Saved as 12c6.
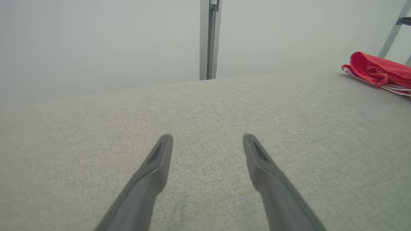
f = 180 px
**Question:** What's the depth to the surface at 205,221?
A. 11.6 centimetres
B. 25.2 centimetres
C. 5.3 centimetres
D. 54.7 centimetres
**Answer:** A

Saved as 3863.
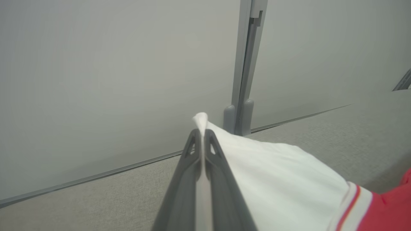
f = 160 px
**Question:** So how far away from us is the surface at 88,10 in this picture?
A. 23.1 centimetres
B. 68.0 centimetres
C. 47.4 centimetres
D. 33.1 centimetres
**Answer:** A

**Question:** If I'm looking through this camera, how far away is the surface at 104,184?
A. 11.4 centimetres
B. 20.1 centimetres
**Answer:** B

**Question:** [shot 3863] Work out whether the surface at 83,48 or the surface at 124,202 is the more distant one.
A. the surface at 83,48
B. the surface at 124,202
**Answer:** A

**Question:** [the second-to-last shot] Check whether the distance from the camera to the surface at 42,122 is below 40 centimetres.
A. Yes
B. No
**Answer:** A

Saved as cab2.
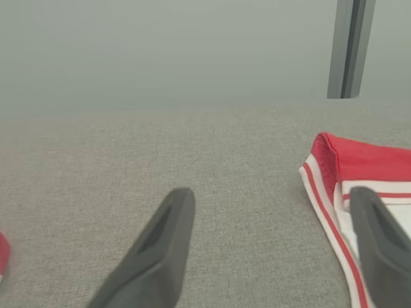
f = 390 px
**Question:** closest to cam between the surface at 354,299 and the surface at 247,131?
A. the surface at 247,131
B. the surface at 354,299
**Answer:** B

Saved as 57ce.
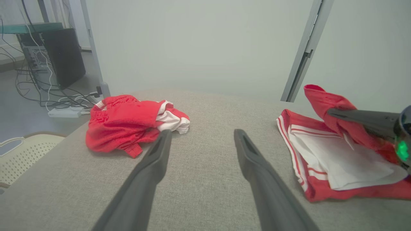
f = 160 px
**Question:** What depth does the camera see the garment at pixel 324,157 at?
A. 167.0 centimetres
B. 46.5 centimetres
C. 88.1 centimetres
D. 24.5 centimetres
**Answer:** D

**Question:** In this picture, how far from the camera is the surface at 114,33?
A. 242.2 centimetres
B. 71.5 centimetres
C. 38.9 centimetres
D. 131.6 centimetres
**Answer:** B

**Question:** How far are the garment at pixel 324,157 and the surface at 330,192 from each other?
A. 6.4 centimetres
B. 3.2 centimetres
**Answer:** A

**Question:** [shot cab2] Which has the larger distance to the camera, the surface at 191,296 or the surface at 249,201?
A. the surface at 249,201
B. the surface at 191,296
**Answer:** A

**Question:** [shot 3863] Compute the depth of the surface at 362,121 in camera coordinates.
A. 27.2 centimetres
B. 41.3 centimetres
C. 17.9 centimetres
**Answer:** A

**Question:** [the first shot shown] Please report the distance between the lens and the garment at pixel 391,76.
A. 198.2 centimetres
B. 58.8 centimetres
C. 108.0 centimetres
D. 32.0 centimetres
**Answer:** D

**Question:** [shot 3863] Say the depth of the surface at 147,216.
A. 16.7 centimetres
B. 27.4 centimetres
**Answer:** A

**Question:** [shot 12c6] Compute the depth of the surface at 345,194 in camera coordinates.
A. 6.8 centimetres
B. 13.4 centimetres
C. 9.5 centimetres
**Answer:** B

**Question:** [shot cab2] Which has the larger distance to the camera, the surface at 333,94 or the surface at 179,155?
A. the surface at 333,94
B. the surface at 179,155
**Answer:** A

